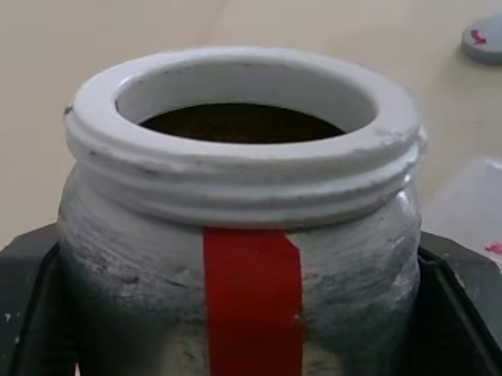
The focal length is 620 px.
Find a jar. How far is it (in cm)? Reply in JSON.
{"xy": [240, 221], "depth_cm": 6.3}
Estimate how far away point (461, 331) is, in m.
0.067
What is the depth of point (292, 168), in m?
0.062
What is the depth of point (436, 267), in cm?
7.6
